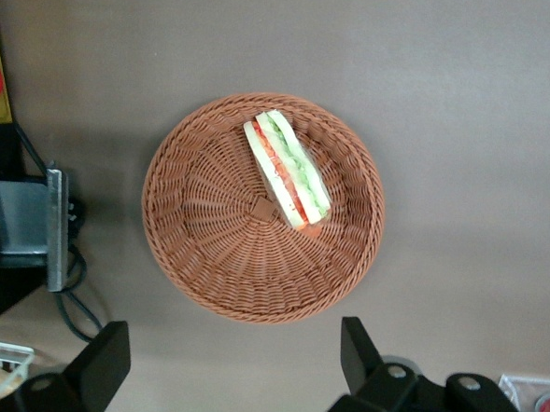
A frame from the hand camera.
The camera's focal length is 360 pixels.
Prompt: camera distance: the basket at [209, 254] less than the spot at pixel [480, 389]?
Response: no

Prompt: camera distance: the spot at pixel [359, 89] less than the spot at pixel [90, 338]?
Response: yes

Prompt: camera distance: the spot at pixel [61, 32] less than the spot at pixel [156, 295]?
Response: yes

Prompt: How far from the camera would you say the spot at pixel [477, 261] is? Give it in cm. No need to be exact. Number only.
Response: 50

